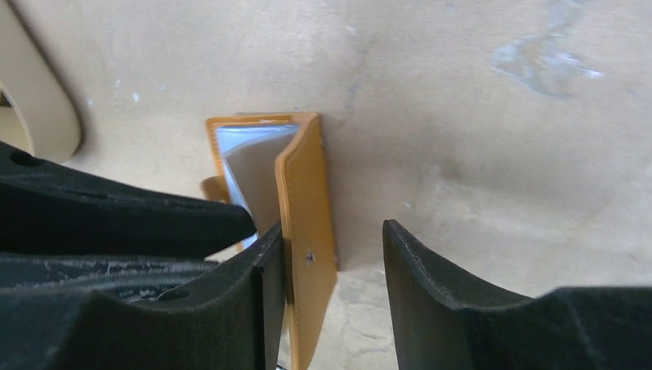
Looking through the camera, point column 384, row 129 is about 17.4 cm away.
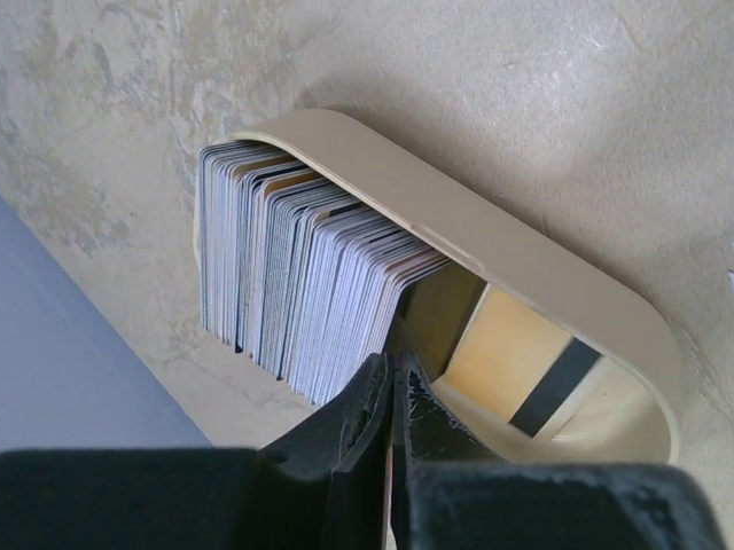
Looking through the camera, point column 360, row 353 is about 15.9 cm away.
